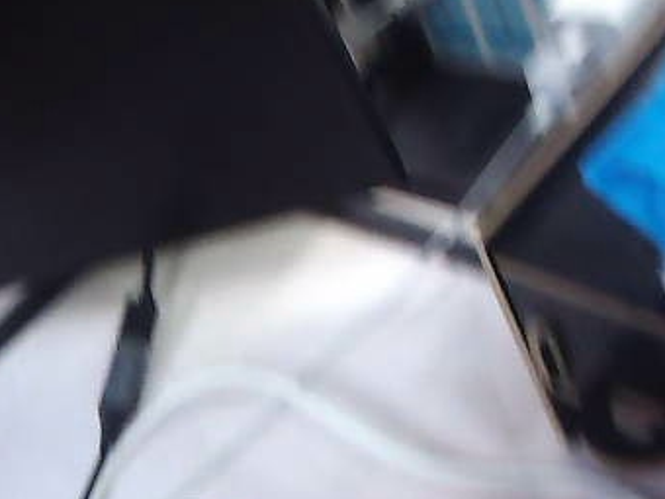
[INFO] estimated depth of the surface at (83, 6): 37.8 cm
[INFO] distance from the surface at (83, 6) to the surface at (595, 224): 23.3 cm
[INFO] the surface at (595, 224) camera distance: 29.1 cm
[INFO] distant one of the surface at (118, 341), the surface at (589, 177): The surface at (118, 341)
